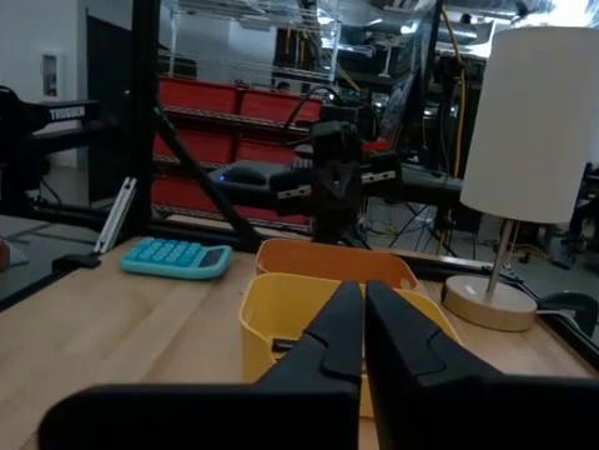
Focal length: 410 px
is the spot at pixel (217, 93) nearer to camera compared to the yellow tray located at (268, 318)
Answer in JSON.
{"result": false}
is the spot at pixel (467, 296) nearer to camera compared to the spot at pixel (227, 110)
Answer in JSON.
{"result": true}
is the spot at pixel (210, 346) nearer to camera compared to the spot at pixel (336, 63)
Answer in JSON.
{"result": true}
is the spot at pixel (498, 160) nearer to camera compared to the spot at pixel (24, 424)
Answer in JSON.
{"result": false}
